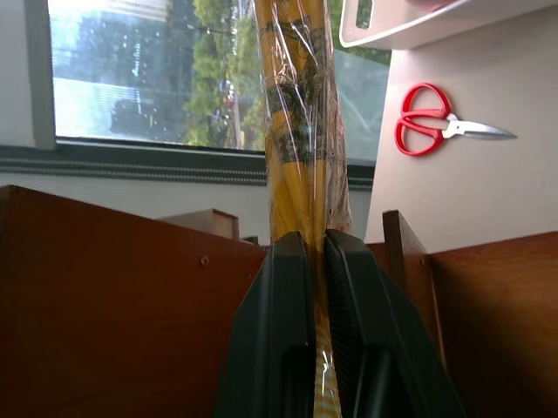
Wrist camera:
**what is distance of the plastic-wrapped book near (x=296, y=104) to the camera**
Roughly 11.0 centimetres from the viewpoint.

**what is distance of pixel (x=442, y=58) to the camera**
Roughly 38.8 centimetres from the viewpoint.

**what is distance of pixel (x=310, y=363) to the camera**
Roughly 6.1 centimetres from the viewpoint.

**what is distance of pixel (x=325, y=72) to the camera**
Roughly 11.3 centimetres from the viewpoint.

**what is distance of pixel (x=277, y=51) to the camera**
Roughly 11.5 centimetres from the viewpoint.

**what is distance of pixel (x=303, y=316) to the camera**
Roughly 6.4 centimetres from the viewpoint.

